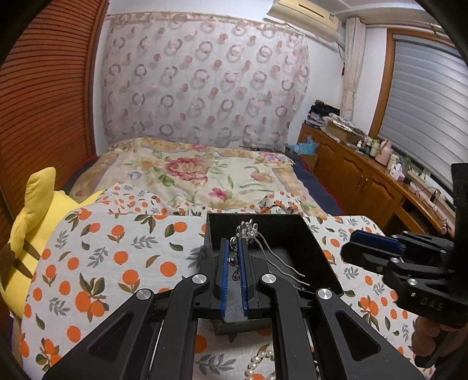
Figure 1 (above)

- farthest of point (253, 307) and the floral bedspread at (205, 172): The floral bedspread at (205, 172)
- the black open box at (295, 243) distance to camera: 9.2 inches
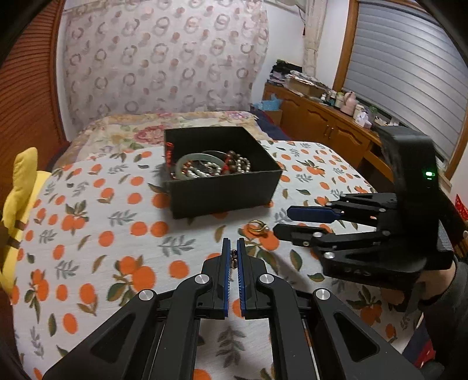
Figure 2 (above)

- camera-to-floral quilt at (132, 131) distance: 37.5 inches
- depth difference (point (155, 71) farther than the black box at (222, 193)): 47.2 inches
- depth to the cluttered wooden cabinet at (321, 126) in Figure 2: 54.1 inches
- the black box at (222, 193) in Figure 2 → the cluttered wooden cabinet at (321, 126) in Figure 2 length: 61.5 inches
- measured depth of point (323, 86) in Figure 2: 55.0 inches
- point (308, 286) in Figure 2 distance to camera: 6.3 inches
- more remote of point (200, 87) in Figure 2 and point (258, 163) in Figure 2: Point (200, 87) in Figure 2
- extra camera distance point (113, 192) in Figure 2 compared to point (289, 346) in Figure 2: 6.7 inches
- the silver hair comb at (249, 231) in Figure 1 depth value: 5.8 inches
